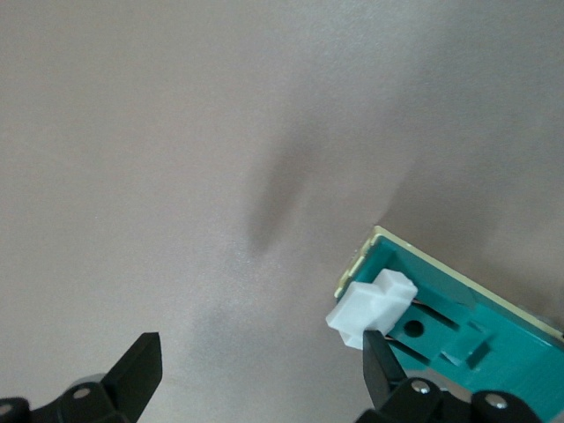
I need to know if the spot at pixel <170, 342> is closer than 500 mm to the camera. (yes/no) yes
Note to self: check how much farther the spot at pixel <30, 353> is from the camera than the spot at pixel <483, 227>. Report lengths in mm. approximately 87 mm
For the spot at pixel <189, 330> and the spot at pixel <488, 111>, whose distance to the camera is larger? the spot at pixel <189, 330>
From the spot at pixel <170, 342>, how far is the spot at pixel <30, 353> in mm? approximately 126 mm
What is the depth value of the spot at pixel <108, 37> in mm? approximately 193 mm
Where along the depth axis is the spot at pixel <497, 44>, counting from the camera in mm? approximately 159 mm
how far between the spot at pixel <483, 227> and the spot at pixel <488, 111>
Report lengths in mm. approximately 60 mm
